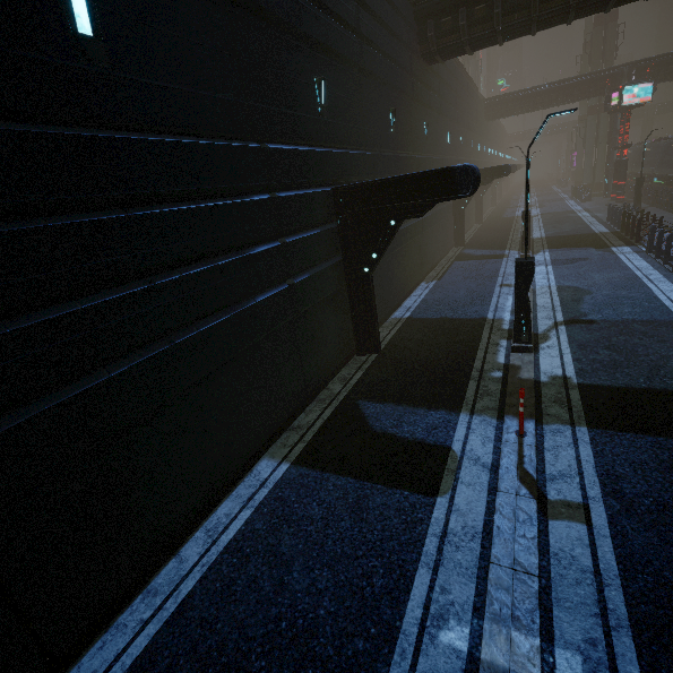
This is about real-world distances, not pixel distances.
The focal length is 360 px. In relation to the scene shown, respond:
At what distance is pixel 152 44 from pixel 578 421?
953cm

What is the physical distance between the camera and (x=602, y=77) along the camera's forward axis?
34745 millimetres

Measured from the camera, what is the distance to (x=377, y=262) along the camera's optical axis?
10.0 meters

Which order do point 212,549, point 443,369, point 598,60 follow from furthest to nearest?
1. point 598,60
2. point 443,369
3. point 212,549

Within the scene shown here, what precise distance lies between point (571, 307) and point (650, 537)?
920cm

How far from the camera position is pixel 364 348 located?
1115cm

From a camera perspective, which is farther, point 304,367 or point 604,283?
point 604,283

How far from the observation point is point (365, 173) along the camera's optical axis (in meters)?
11.5

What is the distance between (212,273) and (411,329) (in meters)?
8.12

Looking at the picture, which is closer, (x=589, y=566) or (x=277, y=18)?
(x=589, y=566)

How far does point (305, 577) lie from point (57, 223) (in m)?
5.35

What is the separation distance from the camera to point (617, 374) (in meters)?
8.21

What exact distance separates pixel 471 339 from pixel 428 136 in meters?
13.6

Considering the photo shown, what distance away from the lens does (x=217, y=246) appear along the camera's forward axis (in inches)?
240

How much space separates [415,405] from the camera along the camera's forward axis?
27.2ft

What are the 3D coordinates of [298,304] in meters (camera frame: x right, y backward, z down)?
(-0.89, -8.38, -0.75)

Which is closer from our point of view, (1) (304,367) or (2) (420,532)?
(2) (420,532)

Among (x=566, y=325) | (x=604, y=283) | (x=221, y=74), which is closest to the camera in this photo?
(x=221, y=74)

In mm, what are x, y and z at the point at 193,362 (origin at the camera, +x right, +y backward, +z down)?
(-2265, -5753, 405)

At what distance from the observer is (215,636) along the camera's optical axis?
4.46 m

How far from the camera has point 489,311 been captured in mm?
13053

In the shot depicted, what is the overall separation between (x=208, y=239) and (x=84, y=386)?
2.85 meters

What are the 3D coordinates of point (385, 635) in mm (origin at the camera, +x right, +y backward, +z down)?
(551, -4204, 3380)
